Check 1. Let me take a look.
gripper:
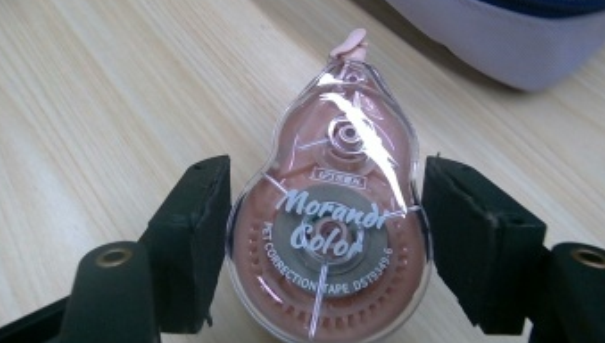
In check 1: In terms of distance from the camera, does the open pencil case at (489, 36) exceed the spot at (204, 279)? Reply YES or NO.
YES
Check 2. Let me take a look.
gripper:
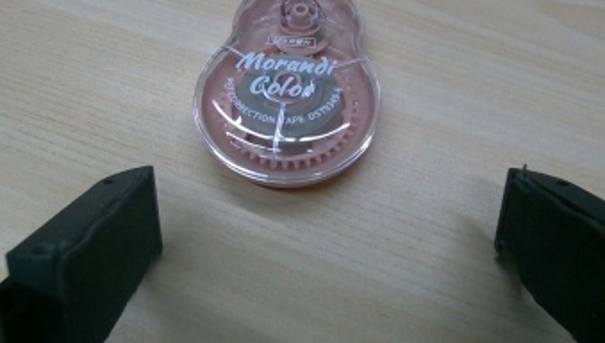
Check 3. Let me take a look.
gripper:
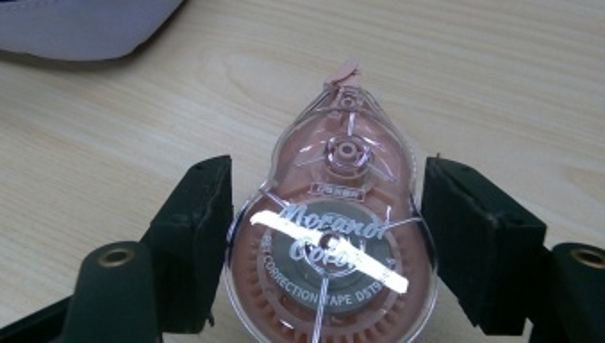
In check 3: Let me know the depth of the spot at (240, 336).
About 12.6 cm from the camera.
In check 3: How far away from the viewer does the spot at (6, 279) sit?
Depth: 13.4 cm.
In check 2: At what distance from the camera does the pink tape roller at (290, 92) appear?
10.3 cm.
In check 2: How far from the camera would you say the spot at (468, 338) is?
The camera is 9.4 cm from the spot at (468, 338).
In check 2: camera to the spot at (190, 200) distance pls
I'd estimate 10.7 cm.
